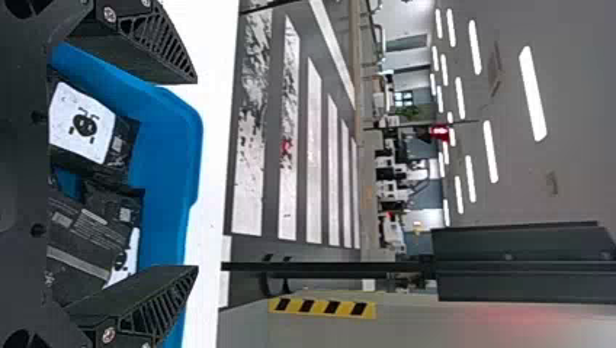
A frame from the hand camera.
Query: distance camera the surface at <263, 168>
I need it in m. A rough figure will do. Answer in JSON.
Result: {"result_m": 2.4}
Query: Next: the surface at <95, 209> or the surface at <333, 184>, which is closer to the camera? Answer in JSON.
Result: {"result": "surface at <95, 209>"}
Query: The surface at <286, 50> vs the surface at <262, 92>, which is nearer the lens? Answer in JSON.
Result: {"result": "surface at <262, 92>"}
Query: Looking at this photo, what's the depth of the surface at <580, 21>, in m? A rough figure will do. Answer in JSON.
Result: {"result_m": 2.9}
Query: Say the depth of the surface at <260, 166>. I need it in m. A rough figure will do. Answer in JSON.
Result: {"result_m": 2.4}
